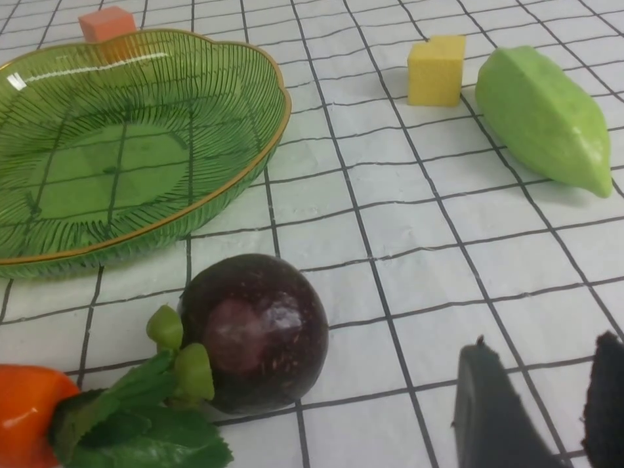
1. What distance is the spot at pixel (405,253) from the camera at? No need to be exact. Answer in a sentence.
The camera is separated from the spot at pixel (405,253) by 31 centimetres.
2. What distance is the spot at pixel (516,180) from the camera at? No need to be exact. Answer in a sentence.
The camera is separated from the spot at pixel (516,180) by 34 centimetres.
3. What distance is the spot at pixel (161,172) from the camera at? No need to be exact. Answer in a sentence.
The camera is separated from the spot at pixel (161,172) by 39 centimetres.
